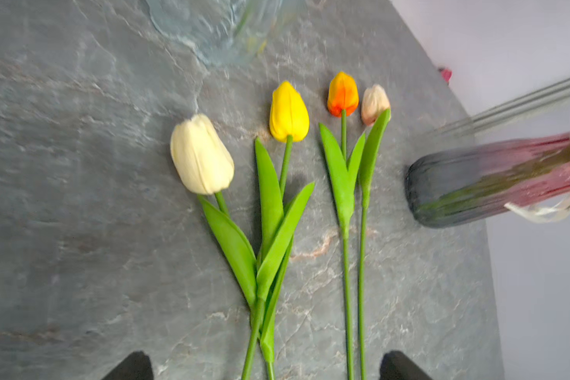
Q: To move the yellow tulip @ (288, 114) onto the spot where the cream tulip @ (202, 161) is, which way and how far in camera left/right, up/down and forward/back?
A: 5.6 centimetres to the left; 4.7 centimetres down; 6.0 centimetres back
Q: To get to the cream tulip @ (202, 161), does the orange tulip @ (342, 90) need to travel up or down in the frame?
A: Down
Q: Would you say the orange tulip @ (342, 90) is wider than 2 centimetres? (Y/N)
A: Y
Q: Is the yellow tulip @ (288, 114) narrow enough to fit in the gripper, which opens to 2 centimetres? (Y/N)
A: N
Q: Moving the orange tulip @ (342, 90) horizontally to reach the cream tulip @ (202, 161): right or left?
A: Left
